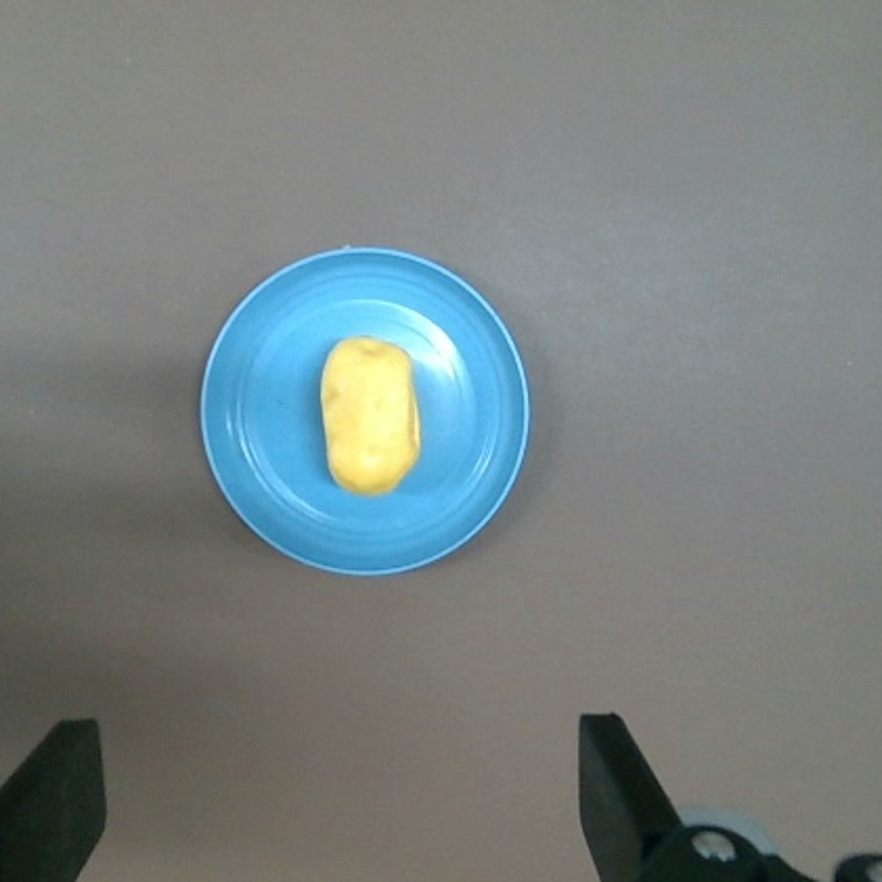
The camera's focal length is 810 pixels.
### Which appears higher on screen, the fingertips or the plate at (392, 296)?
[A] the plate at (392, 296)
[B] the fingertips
[A] the plate at (392, 296)

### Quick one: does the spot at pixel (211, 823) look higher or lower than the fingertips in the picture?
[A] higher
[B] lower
[B] lower

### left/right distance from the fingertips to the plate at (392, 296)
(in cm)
right 1.3cm

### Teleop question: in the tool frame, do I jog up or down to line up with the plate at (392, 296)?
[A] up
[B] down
[A] up

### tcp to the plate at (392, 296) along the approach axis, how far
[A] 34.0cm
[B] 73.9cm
[A] 34.0cm

